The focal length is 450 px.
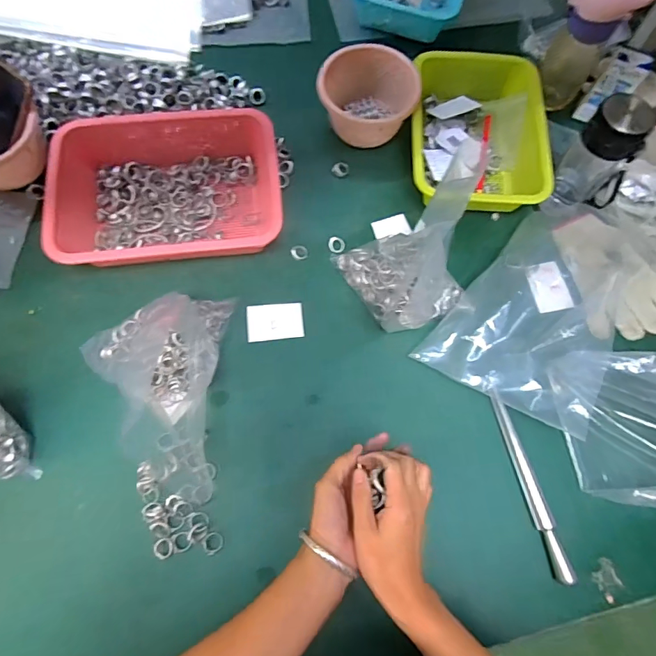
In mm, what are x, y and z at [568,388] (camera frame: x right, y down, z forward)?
(315, 80, 584)

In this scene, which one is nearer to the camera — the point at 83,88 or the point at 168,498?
the point at 168,498

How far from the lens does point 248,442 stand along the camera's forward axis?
0.572 m

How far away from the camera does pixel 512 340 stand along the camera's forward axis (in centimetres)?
56.9

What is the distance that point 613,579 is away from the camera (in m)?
0.526

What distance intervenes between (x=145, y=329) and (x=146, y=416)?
11.2 centimetres

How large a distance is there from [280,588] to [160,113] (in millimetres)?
664

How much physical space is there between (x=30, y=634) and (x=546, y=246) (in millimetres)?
834

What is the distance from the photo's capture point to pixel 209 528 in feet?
1.748

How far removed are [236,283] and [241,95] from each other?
342 millimetres

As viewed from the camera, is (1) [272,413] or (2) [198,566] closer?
(2) [198,566]

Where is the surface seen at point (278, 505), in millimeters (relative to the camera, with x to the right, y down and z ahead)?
(-61, 220, 554)

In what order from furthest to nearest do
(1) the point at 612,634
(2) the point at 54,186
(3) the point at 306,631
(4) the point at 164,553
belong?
(1) the point at 612,634, (2) the point at 54,186, (4) the point at 164,553, (3) the point at 306,631

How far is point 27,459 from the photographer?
21.34 inches

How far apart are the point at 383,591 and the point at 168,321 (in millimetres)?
398

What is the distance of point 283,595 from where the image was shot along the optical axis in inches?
14.60

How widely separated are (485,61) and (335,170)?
0.967 ft

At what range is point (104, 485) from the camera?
550 mm

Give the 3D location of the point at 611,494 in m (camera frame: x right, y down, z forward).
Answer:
(0.349, 0.205, 0.549)

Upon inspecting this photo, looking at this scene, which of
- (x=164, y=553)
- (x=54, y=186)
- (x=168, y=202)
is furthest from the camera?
(x=168, y=202)

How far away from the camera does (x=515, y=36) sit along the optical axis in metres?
0.824

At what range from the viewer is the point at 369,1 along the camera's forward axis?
0.777m
